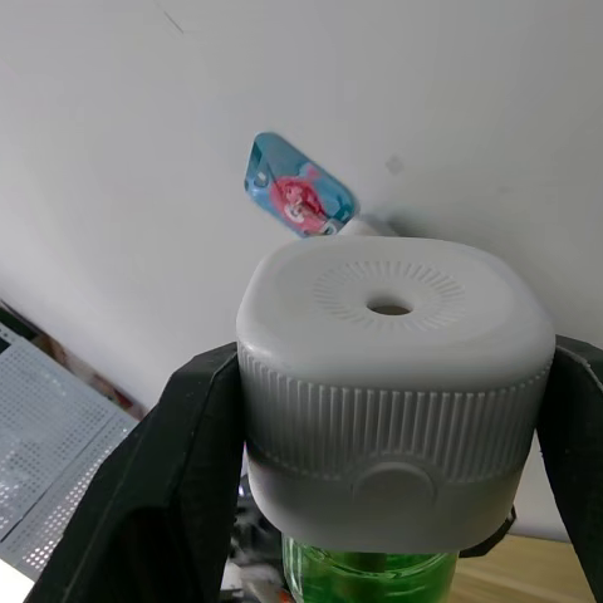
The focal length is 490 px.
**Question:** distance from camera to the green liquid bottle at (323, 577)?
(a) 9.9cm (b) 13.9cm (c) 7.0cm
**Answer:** (a) 9.9cm

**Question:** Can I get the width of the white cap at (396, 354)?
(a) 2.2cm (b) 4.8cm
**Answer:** (b) 4.8cm

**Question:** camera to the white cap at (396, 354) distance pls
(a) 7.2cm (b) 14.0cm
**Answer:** (a) 7.2cm

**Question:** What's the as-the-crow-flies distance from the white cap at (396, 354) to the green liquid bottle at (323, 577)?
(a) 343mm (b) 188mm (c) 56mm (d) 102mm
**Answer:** (c) 56mm

